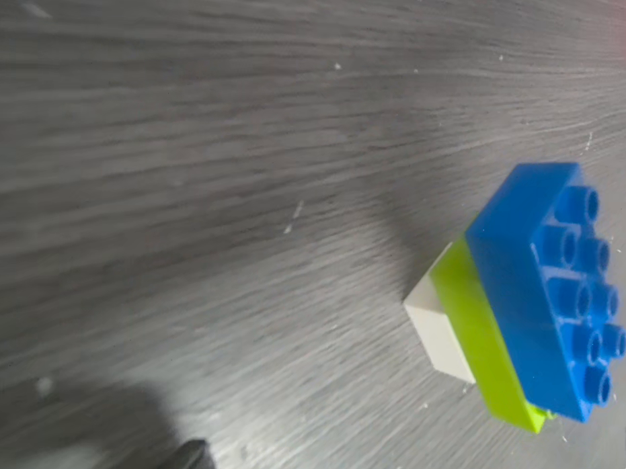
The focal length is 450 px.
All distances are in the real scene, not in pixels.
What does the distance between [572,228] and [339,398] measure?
80mm

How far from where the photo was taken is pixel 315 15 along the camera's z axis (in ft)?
0.397

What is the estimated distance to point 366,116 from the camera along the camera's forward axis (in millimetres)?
133

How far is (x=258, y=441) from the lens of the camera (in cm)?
12.2

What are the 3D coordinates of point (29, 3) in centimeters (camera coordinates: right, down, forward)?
(-4.7, -3.7, 8.9)

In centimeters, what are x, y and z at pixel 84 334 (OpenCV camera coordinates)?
(-4.1, 1.7, 9.8)

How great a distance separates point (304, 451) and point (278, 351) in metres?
0.029

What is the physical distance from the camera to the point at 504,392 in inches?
5.15

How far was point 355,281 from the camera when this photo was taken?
0.445 ft

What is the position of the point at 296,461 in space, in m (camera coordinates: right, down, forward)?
(-0.003, 0.057, 0.128)

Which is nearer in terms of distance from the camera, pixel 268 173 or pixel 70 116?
pixel 70 116

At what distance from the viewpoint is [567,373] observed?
10.3cm

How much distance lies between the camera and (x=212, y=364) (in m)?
0.113

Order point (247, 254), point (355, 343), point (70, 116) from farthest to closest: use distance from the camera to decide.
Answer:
point (355, 343) → point (247, 254) → point (70, 116)

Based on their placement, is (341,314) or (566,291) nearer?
(566,291)

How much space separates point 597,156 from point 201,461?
251 mm

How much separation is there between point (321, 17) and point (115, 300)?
0.265ft

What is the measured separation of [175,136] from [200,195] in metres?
0.013

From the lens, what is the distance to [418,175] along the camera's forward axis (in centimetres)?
14.8

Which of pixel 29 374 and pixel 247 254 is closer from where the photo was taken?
pixel 29 374

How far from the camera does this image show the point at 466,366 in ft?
0.462

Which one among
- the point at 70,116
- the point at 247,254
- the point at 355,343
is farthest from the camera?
the point at 355,343
